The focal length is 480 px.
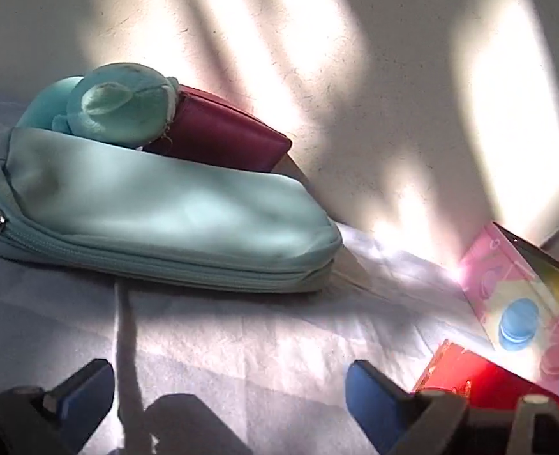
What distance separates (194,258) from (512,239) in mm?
390

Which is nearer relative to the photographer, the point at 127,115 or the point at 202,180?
the point at 127,115

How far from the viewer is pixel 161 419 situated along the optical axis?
167mm

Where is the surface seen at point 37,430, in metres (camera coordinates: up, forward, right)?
(-0.037, 0.074, -0.044)

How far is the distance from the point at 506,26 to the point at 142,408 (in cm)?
42.0

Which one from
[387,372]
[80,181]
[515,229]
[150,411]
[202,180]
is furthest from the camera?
[515,229]

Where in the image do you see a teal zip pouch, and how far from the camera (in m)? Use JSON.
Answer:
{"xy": [152, 222], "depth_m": 0.247}

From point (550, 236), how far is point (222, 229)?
16.59 inches

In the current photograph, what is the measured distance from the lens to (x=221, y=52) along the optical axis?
1.203 ft

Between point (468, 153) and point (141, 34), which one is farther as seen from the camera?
point (468, 153)

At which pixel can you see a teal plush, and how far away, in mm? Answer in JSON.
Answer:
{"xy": [120, 101], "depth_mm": 258}

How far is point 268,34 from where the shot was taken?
0.364 metres

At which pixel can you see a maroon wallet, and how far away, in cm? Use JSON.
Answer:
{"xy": [223, 136], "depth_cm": 32.3}

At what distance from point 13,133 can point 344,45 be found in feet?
0.877

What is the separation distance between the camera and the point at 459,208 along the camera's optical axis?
0.468 m

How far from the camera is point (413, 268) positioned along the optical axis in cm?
43.8

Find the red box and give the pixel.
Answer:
(497,388)

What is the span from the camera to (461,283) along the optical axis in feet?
1.533

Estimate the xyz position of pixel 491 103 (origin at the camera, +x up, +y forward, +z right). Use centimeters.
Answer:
(11.9, 41.3, 20.4)

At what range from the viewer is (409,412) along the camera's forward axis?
10.1 cm

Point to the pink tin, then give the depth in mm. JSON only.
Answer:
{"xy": [528, 306], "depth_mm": 352}

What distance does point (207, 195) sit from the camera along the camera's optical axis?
29.0cm
